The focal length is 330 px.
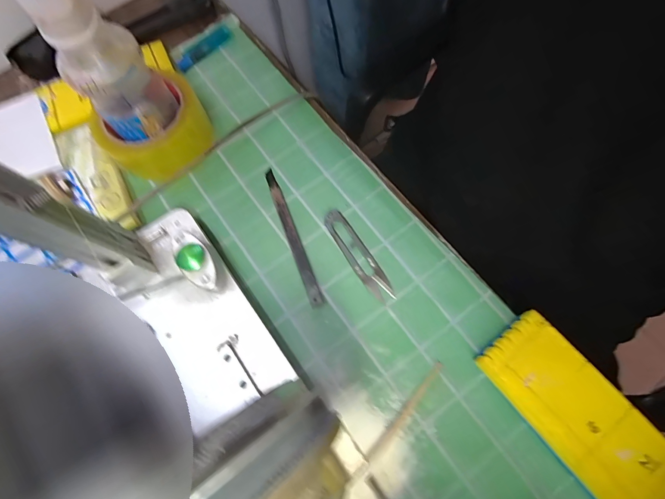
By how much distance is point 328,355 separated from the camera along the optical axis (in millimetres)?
294

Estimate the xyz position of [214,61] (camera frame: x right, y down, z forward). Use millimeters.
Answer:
(-139, -222, 394)

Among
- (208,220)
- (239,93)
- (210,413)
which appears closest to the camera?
(210,413)

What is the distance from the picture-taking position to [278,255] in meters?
0.326

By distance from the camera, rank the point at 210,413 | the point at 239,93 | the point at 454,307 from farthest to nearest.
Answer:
the point at 239,93
the point at 454,307
the point at 210,413

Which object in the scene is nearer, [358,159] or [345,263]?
[345,263]

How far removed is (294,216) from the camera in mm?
336

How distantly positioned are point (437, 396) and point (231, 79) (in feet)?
1.295

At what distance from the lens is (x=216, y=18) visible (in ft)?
1.350

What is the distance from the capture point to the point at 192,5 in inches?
15.92

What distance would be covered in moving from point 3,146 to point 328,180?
0.379 meters

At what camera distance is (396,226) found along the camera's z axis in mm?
331

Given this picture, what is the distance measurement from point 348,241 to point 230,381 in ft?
0.525

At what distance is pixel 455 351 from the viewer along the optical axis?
0.963 ft

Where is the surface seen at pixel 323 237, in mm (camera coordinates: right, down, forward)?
(-9, -12, 328)

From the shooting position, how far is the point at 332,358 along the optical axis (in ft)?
0.964

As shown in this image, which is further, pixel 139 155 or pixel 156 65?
pixel 156 65

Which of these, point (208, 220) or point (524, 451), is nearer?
point (524, 451)

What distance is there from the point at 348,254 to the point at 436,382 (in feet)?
0.448

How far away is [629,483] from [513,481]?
0.246 ft

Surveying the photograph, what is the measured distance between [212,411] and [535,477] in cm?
25.7

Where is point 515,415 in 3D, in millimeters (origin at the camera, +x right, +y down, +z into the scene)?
(152, 137, 276)

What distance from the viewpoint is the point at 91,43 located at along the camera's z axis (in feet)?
0.776
